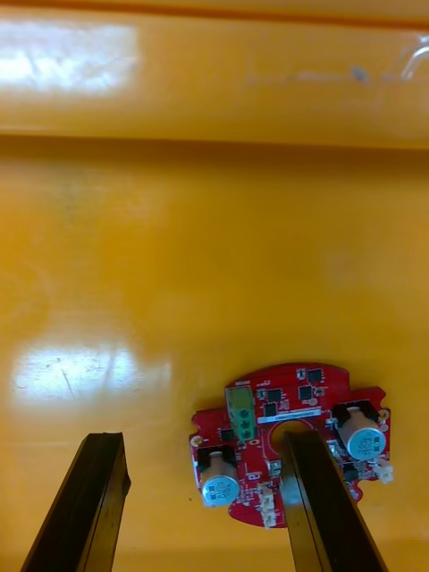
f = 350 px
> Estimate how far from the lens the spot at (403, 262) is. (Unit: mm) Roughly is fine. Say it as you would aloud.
one hundred thirty-four millimetres
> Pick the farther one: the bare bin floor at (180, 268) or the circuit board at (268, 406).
the circuit board
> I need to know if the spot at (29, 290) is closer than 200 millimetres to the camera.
yes
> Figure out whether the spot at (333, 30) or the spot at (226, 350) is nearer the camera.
the spot at (333, 30)
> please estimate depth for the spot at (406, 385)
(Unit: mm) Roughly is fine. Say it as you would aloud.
one hundred sixty-one millimetres
